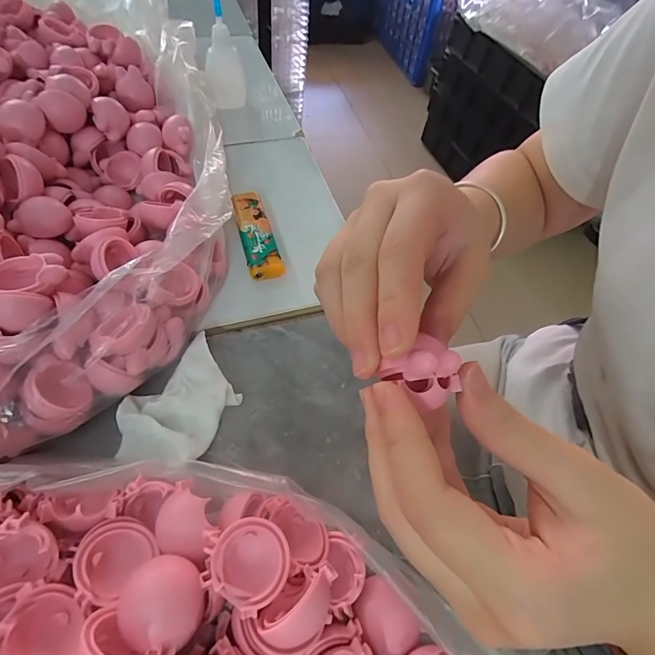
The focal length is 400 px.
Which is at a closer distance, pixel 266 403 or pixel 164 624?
pixel 164 624

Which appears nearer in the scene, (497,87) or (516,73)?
(516,73)

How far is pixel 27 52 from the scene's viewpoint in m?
0.30

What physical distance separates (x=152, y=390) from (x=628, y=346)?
10.91 inches

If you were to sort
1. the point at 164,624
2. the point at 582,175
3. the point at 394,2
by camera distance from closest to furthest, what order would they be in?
the point at 164,624 < the point at 582,175 < the point at 394,2

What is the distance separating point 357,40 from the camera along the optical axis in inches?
92.95

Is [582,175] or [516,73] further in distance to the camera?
[516,73]

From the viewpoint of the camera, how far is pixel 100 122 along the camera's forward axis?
0.899ft

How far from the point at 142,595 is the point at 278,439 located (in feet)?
0.30

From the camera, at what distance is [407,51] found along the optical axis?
211.2cm

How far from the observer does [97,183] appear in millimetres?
292

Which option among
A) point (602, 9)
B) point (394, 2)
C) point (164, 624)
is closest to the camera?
point (164, 624)

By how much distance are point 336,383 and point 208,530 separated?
0.11 metres

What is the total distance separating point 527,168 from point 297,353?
26.4 cm

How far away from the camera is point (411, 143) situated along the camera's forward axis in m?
2.05

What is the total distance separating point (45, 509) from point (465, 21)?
1726mm

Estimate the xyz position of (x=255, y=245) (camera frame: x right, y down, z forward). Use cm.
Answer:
(-5.1, -5.6, 27.3)

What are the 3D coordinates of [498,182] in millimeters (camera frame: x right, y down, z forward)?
(149, -127, 355)

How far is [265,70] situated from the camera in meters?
0.53

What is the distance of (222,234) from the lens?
256mm

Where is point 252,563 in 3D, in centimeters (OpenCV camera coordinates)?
(-3.0, 9.4, 15.7)

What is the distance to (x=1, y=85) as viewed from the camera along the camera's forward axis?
0.933 feet

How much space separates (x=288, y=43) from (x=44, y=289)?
1.72 metres
